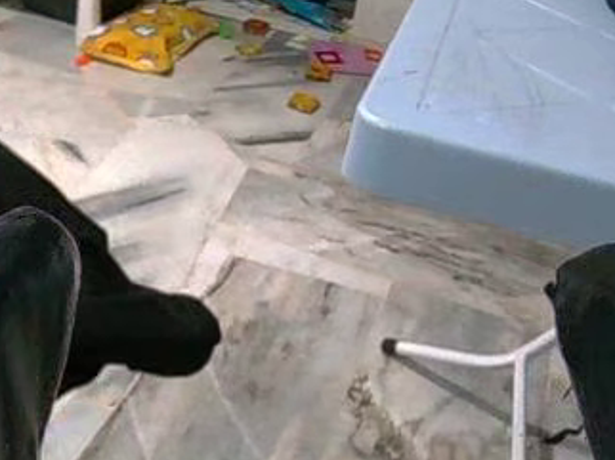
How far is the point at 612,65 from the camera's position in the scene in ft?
1.692

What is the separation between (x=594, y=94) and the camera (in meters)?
0.472

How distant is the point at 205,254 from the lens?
148.4cm

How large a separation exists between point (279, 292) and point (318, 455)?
1.210ft

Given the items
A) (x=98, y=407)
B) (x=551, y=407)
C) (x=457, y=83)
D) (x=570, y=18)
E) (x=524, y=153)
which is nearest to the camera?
(x=524, y=153)

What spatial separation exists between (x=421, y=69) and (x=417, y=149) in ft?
0.253

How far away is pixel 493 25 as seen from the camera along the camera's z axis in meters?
0.539

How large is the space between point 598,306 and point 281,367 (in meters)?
1.202

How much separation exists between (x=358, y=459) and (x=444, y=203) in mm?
817

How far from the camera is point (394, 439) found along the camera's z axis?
3.893 feet

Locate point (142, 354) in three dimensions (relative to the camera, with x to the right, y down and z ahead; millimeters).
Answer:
(-94, 71, 432)

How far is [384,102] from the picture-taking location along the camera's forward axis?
411mm

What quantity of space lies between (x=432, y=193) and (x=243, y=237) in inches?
45.66

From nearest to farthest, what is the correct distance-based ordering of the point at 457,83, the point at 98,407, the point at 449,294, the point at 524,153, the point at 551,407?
the point at 524,153, the point at 457,83, the point at 98,407, the point at 551,407, the point at 449,294

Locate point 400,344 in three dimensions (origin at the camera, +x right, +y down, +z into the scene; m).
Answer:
(0.152, 0.195, 1.324)

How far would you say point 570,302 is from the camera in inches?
4.09

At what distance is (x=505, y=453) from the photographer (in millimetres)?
1202

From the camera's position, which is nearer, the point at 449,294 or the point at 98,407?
the point at 98,407

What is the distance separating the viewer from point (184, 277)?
1421 mm

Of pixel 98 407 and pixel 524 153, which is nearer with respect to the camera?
pixel 524 153

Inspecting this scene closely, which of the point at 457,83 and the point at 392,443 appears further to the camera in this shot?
the point at 392,443

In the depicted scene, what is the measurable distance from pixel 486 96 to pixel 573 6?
0.728 ft

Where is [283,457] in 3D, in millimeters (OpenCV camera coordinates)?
(-37, 332, 1125)
